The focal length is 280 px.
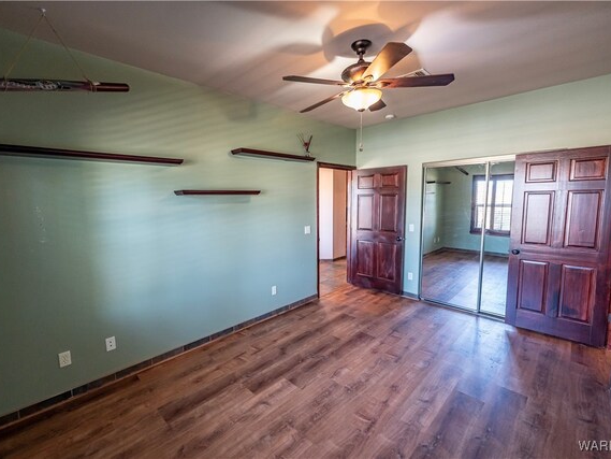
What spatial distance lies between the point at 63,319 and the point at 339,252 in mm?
5688

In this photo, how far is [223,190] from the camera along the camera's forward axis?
295 centimetres

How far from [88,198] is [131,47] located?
1218 mm

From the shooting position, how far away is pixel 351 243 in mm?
4970

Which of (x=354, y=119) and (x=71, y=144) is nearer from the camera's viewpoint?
(x=71, y=144)

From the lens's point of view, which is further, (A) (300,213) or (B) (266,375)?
(A) (300,213)

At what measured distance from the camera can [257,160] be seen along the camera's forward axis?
336 cm

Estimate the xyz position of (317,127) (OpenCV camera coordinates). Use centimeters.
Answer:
(16, -151, 409)

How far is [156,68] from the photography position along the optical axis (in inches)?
95.1

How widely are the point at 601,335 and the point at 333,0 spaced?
3959 millimetres

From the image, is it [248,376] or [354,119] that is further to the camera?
[354,119]

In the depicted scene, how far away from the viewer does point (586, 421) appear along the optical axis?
6.58 feet

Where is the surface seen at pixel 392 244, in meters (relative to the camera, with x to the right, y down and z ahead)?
(1.37, 0.24, 4.47)

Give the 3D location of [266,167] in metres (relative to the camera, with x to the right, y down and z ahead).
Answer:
(-0.50, -0.79, 3.48)

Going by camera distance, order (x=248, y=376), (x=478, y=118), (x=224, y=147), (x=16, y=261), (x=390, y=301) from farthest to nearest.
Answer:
(x=390, y=301) > (x=478, y=118) > (x=224, y=147) > (x=248, y=376) > (x=16, y=261)

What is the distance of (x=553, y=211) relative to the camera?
310 centimetres

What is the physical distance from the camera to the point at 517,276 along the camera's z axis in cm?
338

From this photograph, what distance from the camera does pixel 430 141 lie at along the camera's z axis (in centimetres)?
401

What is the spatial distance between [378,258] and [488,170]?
6.40 ft

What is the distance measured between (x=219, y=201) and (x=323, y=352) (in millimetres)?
1949

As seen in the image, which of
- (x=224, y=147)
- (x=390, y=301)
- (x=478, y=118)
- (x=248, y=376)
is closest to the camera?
(x=248, y=376)

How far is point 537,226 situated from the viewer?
320cm

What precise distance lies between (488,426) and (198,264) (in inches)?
109
